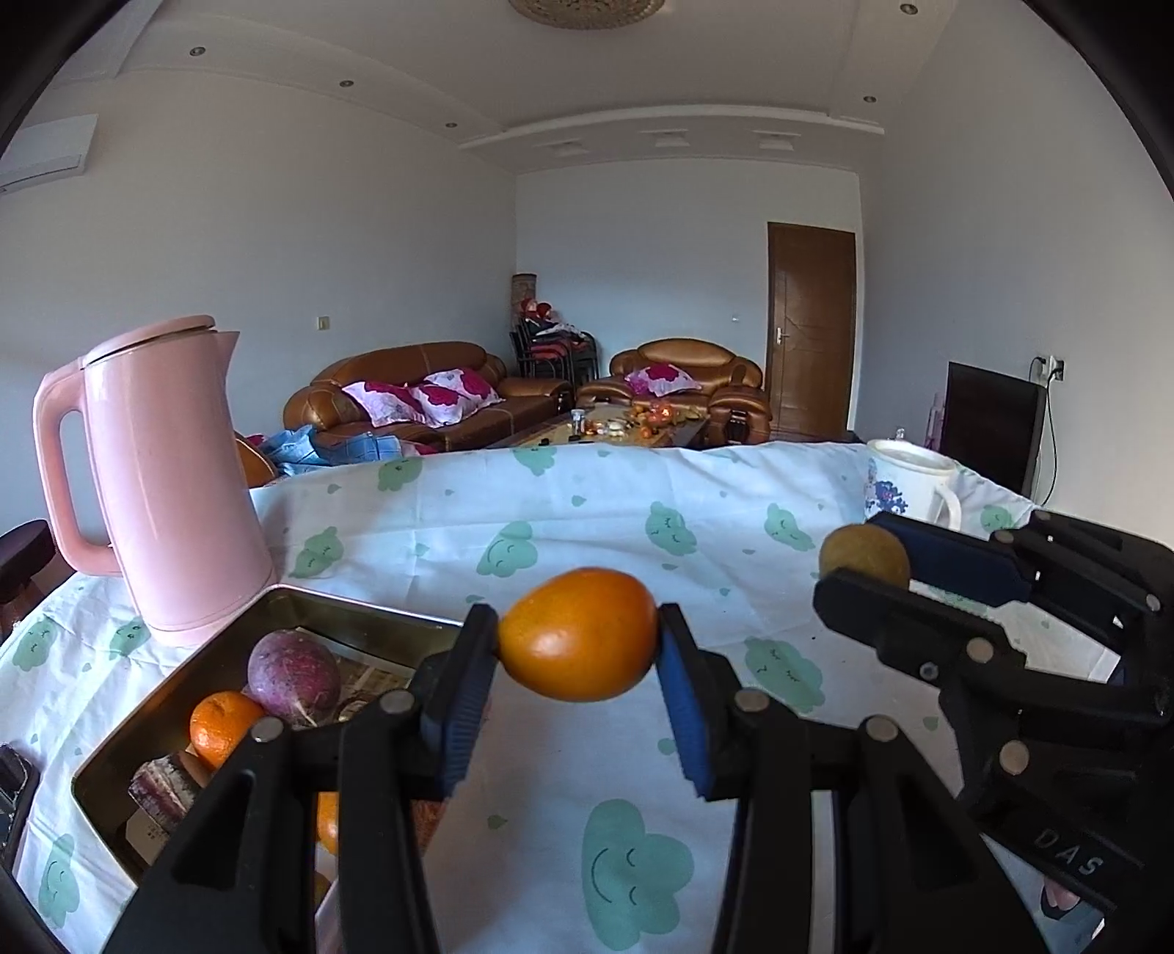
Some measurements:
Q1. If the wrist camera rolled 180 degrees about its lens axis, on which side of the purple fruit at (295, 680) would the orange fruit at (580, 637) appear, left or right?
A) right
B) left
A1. B) left

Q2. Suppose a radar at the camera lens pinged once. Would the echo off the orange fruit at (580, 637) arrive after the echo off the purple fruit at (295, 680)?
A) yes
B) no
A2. B) no

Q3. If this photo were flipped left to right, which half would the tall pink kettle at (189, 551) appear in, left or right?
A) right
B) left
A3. A) right

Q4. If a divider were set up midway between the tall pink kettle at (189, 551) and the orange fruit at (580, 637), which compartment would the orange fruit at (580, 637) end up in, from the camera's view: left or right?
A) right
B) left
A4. A) right

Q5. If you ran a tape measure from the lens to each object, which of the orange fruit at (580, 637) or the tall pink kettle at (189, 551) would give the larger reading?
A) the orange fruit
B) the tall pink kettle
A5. B) the tall pink kettle

